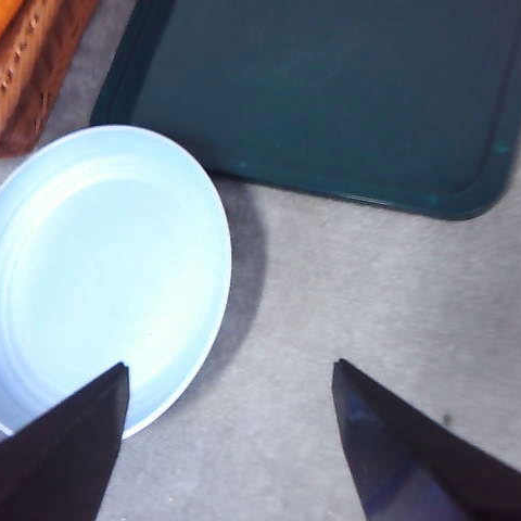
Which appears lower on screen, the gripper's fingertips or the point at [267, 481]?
the point at [267, 481]
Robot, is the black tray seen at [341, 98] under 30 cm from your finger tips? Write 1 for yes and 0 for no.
1
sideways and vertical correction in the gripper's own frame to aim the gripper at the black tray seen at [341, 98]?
6.4 cm right, then 5.6 cm up
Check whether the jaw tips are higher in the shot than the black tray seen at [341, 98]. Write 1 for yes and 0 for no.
0
